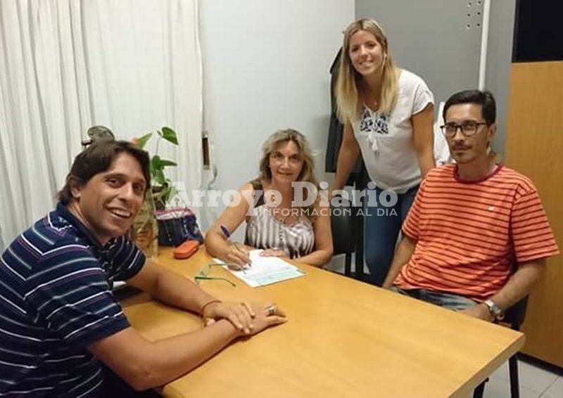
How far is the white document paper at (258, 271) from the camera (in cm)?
160.5
